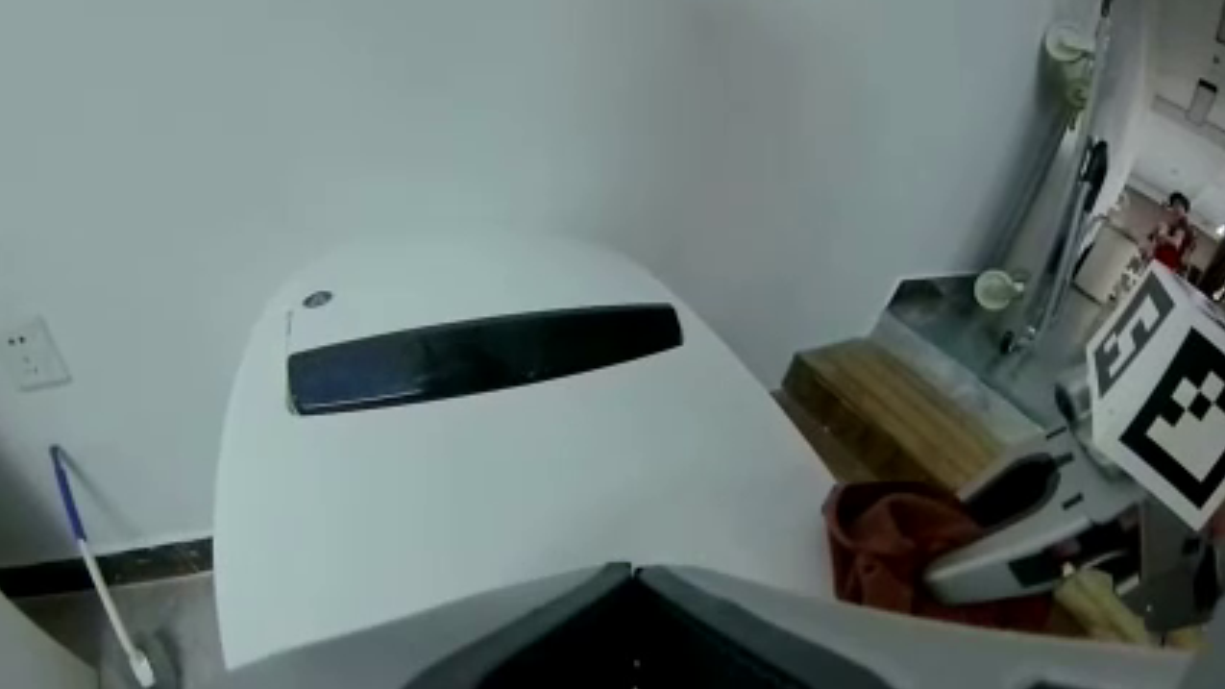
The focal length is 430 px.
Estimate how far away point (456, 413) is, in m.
0.26
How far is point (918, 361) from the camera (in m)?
1.06
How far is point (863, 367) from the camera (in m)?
1.02
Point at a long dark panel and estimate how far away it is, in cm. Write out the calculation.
Position in the image: (479, 356)
Endpoints: (477, 317), (489, 391)
Size in the image = √((489 − 477)² + (391 − 317)²) = 75 px
True size ≈ 5.1 cm
Distance from the camera = focal length × true size / size in the image = 430 × 5.1 / 75 = 29.2 cm
